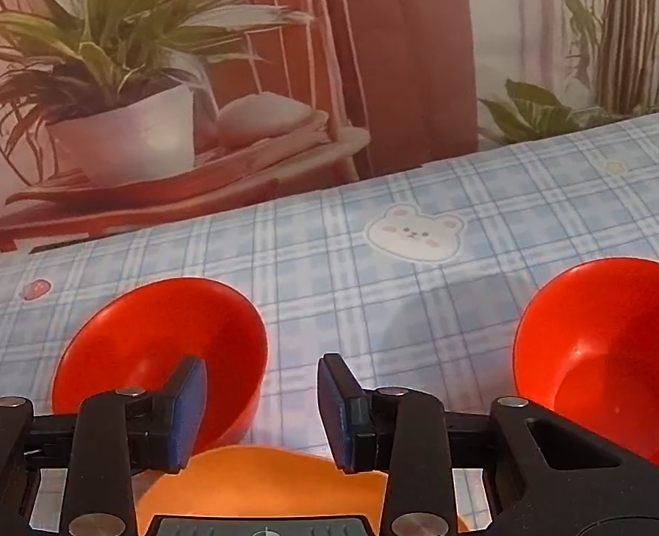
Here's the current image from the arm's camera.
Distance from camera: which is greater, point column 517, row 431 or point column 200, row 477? Point column 200, row 477.
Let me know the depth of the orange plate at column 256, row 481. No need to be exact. 219 mm.
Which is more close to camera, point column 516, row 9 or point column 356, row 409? Point column 356, row 409.
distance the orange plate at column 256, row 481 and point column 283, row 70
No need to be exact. 358 mm.
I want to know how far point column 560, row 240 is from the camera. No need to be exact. 329 mm.
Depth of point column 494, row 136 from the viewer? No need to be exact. 537 mm.
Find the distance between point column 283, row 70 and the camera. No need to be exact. 462 mm.
